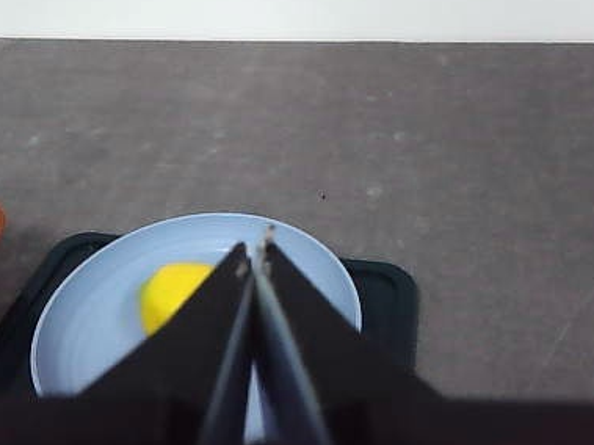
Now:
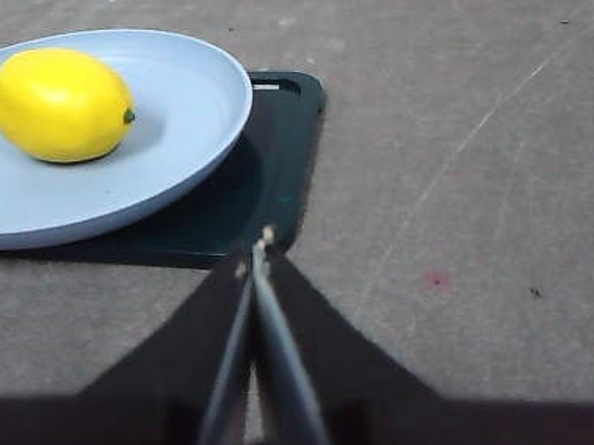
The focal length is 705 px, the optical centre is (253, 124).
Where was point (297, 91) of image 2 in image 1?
[392, 286]
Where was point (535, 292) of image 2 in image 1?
out of view
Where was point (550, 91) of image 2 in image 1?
out of view
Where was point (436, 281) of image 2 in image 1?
out of view
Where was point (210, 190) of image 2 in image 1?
hidden
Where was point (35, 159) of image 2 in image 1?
hidden
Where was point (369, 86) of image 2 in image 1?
[456, 282]
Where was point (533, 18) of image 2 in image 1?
out of view
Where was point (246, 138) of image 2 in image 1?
hidden
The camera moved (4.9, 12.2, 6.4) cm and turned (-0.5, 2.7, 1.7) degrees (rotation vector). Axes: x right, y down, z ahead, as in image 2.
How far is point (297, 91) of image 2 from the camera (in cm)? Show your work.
Same point in image 1: (392, 286)
Lens distortion: small
Without the rotation = (392, 286) rotated by (0.5, -2.7, -1.7) degrees = (362, 275)
Disparity in y = 275 - 91 = 184 px
Pixels from centre = 275 - 124 = 151 px
Depth = (focal length × move down - pixels from centre × move ahead) / disparity = (705 × 12.2 - 151 × 6.4) / 184 = (8601 - 966.4) / 184 = 7634.6 / 184 = 41.5 cm
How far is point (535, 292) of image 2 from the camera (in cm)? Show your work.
Same point in image 1: out of view, so can't triangulate
Estimated depth ≈ 28.1 cm
